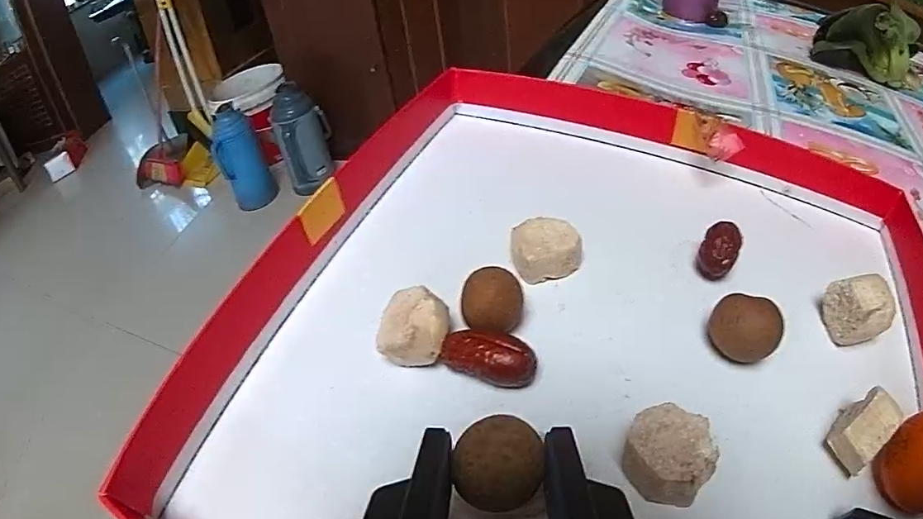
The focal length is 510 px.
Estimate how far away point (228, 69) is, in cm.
162.8
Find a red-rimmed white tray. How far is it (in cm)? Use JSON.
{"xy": [788, 164], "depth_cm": 22.3}
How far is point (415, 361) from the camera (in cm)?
16.1
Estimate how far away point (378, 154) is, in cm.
21.6
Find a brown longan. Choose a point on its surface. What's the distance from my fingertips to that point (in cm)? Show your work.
Where the fingertips would meet: pixel (492, 449), depth: about 13.1 cm
Brown longan: pixel (497, 461), depth: about 10.8 cm
Forward = object depth - fingertip depth = 10.8 - 13.1 = -2.3 cm
Right of the fingertips: about 0.1 cm
Down from the fingertips: about -0.3 cm
Straight-line distance = sqrt(forward^2 + right^2 + down^2) = sqrt((-2.3)^2 + 0.1^2 + (-0.3)^2) = 2.3 cm
